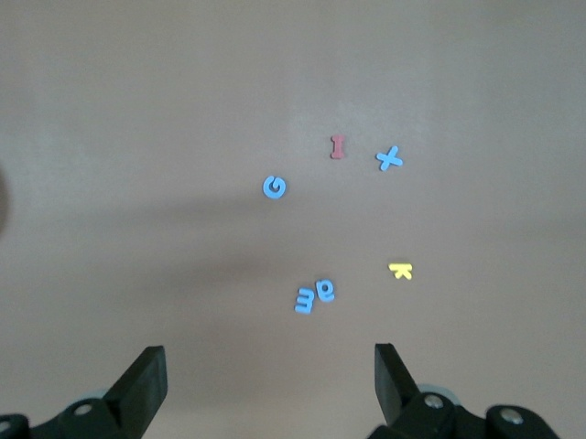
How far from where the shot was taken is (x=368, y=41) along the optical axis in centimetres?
48.3

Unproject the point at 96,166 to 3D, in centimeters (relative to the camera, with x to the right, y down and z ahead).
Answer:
(-29.1, -7.9, 51.6)

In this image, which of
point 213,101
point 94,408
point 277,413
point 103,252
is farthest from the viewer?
point 277,413

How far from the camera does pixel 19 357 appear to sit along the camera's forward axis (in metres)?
0.566

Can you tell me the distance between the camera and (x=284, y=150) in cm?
51.0

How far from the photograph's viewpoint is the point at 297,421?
1.901 ft

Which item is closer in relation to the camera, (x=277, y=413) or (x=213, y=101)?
(x=213, y=101)

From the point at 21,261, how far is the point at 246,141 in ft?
1.296

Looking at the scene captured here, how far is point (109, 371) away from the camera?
1.866 feet

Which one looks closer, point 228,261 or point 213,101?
point 213,101

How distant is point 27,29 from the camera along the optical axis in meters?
0.486

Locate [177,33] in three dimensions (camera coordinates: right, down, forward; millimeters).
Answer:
(-163, -259, 484)

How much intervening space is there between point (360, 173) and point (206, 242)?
0.251 m

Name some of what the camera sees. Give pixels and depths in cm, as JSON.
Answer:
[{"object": "yellow letter", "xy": [400, 269], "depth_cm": 52.9}]

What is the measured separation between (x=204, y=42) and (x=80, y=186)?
0.909ft

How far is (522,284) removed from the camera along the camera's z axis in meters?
0.536

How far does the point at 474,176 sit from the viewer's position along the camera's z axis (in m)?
0.511

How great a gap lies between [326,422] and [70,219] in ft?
1.690
